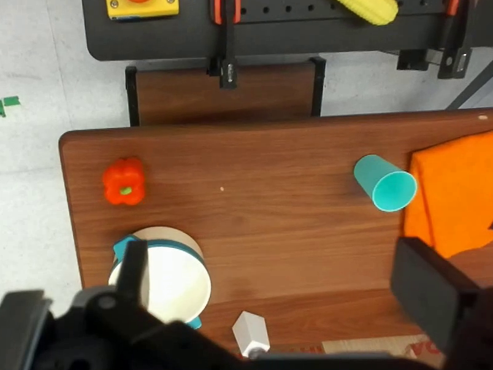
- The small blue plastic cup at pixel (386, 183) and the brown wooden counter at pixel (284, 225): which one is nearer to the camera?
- Looks like the small blue plastic cup.
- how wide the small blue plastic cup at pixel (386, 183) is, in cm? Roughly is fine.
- Best guess: 5 cm.
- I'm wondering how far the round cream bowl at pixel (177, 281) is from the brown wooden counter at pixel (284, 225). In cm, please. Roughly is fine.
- Close to 16 cm.
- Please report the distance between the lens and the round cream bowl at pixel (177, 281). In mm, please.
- About 577 mm from the camera.
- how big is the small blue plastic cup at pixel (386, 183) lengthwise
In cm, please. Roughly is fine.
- I'd say 8 cm.
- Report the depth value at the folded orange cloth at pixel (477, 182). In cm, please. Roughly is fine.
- Estimated at 60 cm.
